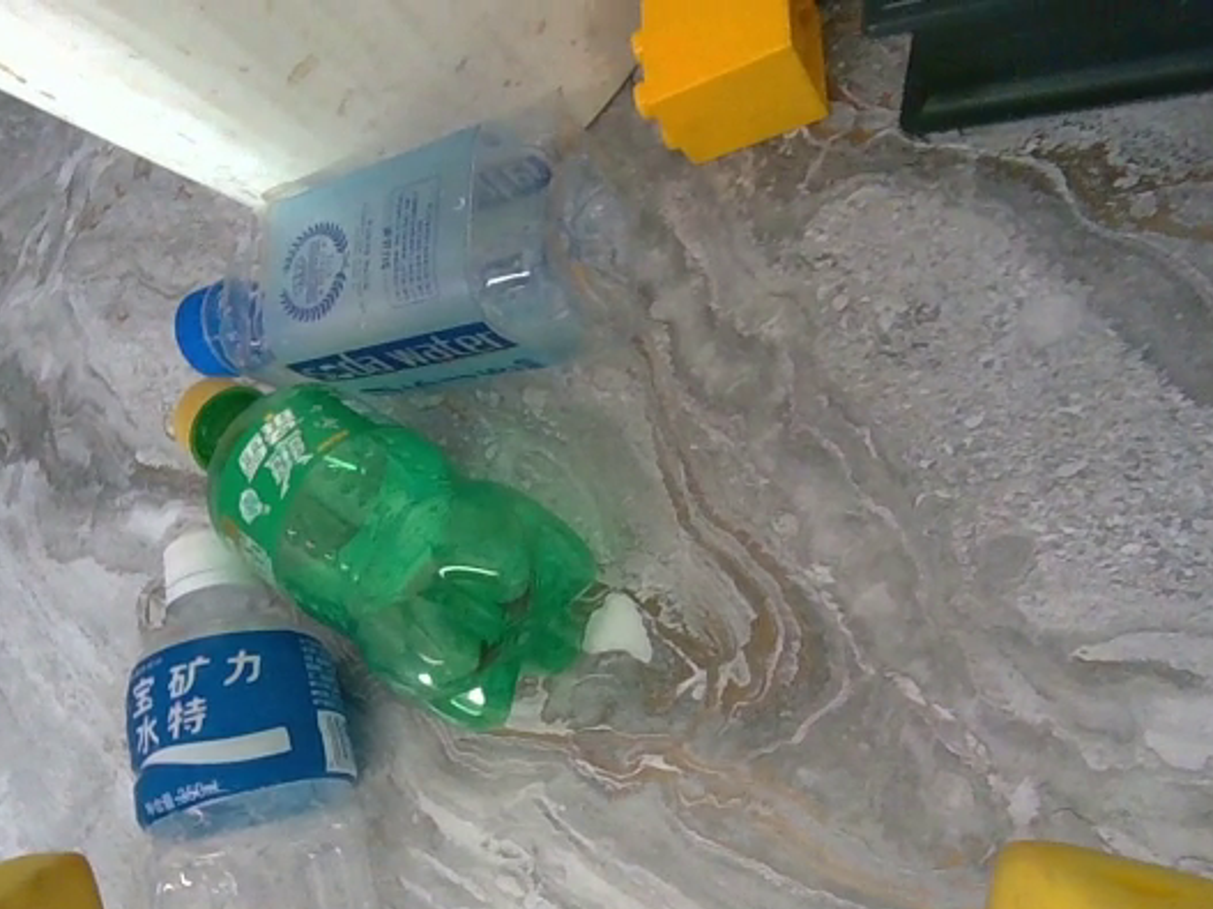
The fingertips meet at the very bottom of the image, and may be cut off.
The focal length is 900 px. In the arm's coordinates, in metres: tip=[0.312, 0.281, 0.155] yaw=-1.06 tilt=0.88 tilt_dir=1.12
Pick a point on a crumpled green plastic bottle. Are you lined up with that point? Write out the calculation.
Crumpled green plastic bottle: at (410, 553)
Going straight down, the gripper lands at: (887, 823)
Offset right in the image ≈ -0.089 m
Offset up in the image ≈ 0.064 m
Image right, in the arm's axes = (cos(yaw), sin(yaw)) = (cos(-1.06), sin(-1.06)) = (0.489, -0.872)
Image up, in the arm's axes = (-sin(yaw), cos(yaw)) = (0.872, 0.489)
Move = offset right × image right + offset up × image up = -0.089 × (0.489, -0.872) + 0.064 × (0.872, 0.489) = (0.012, 0.109) m
New position = tip + move = (0.312, 0.281) + (0.012, 0.109) = (0.324, 0.390) m
Length of the move = √(0.012² + 0.109²) = 0.110 m
Lined up (within 0.02 m)? 0.110 ≥ 0.02, so no
